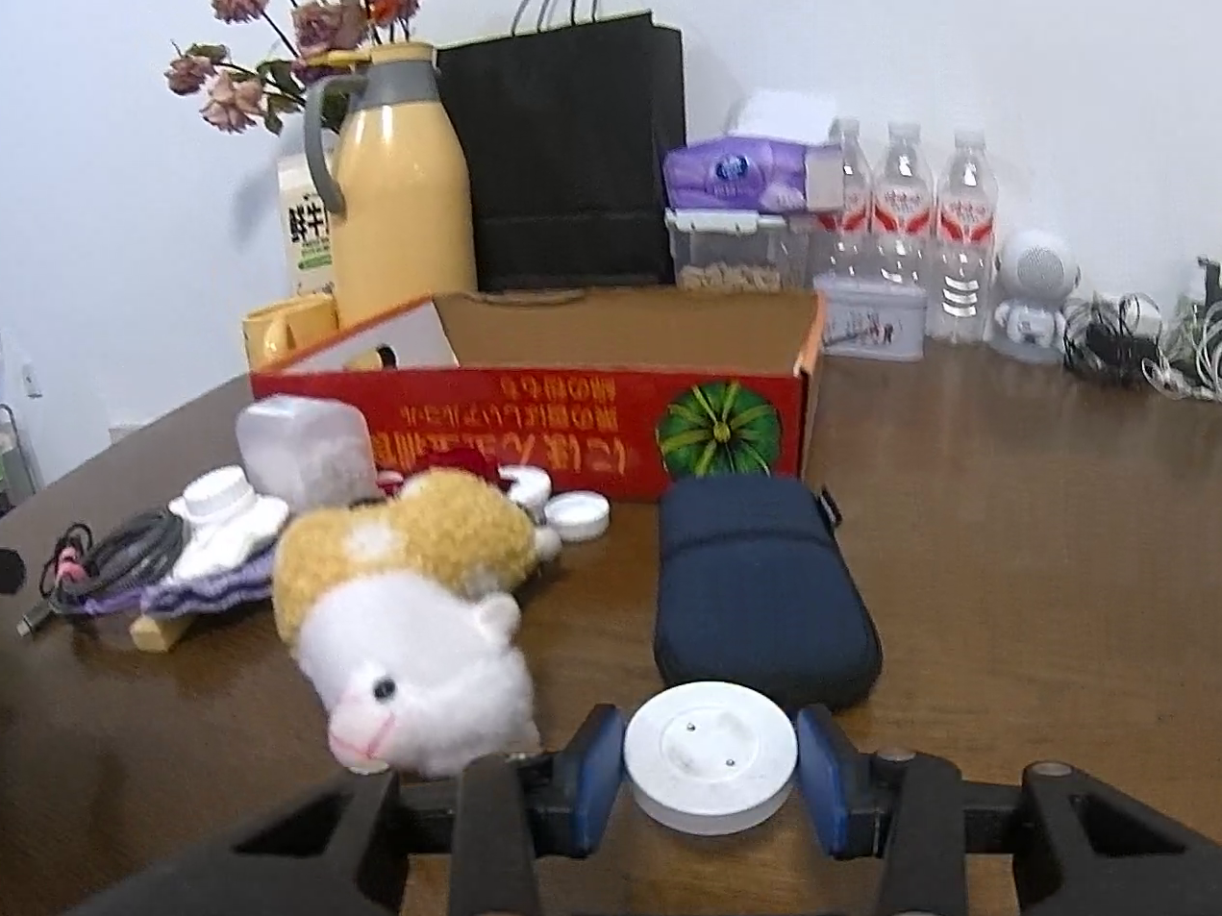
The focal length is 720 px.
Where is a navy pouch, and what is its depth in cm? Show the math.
Location: (758, 581)
Opposite edges: (657, 587), (862, 597)
Apparent span = √((862 - 657)² + (597 - 587)²) = 205 px
Physical span ≈ 7.2 cm
Distance = focal length × physical span / apparent span = 720 × 7.2 / 205 = 25.3 cm
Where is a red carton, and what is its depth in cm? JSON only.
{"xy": [536, 428], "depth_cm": 34.2}
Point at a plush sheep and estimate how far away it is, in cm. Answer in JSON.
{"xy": [419, 618], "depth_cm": 19.2}
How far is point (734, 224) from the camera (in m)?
0.57
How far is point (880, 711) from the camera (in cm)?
22.7
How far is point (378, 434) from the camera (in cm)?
36.1
